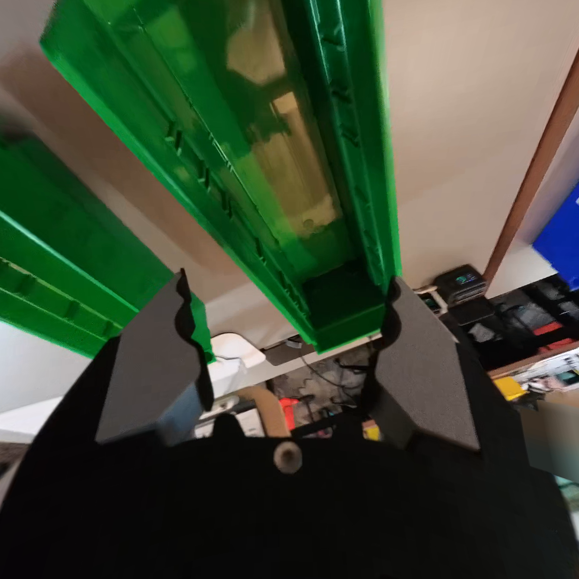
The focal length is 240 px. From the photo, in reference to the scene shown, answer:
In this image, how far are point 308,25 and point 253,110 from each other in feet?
0.217

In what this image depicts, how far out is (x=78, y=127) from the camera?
0.673 feet

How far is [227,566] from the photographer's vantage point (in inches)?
1.47

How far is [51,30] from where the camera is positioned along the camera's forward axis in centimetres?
7.7

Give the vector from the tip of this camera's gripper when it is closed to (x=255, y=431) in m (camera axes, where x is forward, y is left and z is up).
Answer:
(0.211, 0.051, -0.227)

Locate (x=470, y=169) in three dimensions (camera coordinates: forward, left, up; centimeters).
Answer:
(32.2, -24.0, 16.0)

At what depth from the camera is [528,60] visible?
0.242 meters

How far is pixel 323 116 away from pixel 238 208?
0.299 feet

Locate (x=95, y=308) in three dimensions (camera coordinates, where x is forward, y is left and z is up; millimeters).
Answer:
(292, 234, -23)

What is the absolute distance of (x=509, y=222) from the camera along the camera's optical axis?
43.5 cm

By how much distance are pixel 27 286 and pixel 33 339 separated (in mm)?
216

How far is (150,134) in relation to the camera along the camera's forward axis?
0.107 meters

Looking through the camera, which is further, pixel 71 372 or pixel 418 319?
pixel 71 372

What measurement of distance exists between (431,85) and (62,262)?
1.412ft

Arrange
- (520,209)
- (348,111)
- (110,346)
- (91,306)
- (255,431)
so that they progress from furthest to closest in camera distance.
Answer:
(520,209) → (255,431) → (91,306) → (348,111) → (110,346)

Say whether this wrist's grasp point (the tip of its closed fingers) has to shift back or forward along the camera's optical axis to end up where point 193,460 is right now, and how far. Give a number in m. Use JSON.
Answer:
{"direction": "back", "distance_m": 0.103}

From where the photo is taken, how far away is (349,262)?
320 millimetres

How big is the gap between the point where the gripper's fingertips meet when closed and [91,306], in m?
0.273

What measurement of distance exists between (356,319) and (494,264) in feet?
1.446

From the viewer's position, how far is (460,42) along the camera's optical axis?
0.720 ft

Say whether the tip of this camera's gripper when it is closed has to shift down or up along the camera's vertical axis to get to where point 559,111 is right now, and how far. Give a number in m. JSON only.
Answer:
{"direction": "up", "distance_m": 0.202}

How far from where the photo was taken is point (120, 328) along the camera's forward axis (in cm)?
32.0

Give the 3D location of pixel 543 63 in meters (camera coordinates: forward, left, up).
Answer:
(0.247, -0.258, 0.230)

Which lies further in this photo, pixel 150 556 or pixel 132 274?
pixel 132 274

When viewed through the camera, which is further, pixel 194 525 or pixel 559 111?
pixel 559 111

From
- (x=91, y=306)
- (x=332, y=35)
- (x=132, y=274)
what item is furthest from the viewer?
(x=91, y=306)

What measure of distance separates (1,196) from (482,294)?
644 millimetres
